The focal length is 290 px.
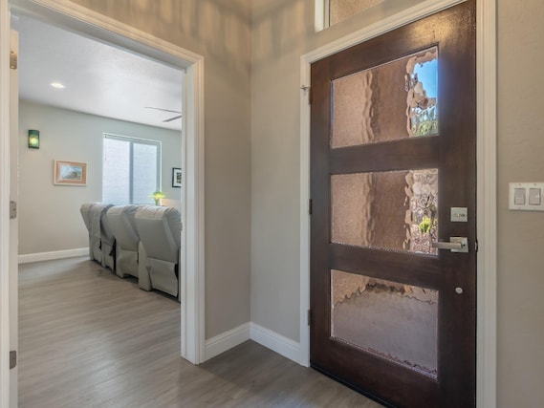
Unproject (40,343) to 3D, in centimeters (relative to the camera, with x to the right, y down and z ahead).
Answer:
(-184, 111, 232)

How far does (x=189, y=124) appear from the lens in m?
2.04

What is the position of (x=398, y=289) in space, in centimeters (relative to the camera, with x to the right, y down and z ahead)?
(71, 48, 160)

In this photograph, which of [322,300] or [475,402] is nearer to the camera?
[475,402]

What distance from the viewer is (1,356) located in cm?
136

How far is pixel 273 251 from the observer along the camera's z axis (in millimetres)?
2240

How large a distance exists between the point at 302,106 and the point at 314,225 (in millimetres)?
833

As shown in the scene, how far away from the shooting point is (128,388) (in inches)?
70.5

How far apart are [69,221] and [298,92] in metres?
5.43

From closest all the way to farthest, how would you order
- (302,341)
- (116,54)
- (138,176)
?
(302,341) < (116,54) < (138,176)

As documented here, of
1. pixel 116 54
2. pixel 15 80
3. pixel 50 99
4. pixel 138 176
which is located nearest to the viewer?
pixel 15 80

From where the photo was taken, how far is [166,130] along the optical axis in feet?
23.2

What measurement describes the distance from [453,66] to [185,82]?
1.66 meters

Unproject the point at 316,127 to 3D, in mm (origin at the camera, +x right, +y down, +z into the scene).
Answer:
(306, -519, 1940)

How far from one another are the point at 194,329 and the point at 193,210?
84 centimetres

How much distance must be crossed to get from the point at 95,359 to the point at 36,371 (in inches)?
13.0

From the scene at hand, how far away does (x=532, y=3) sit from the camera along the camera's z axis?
3.90 ft

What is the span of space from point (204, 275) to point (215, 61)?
5.19ft

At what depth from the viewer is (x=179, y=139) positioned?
7.40 m

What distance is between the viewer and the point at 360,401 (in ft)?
5.41

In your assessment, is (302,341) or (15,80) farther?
(302,341)

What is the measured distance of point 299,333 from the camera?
2.06 metres

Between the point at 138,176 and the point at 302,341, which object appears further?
the point at 138,176
